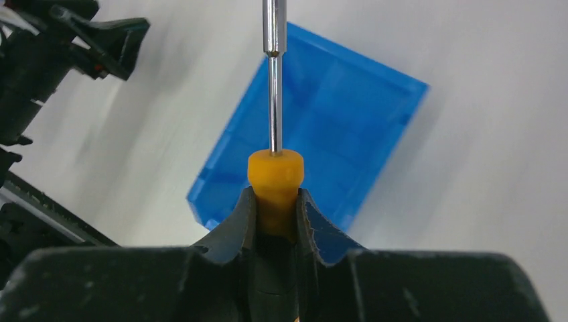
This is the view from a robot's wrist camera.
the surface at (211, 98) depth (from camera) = 42cm
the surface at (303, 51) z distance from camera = 33cm
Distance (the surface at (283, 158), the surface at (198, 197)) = 20cm
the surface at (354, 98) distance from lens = 36cm
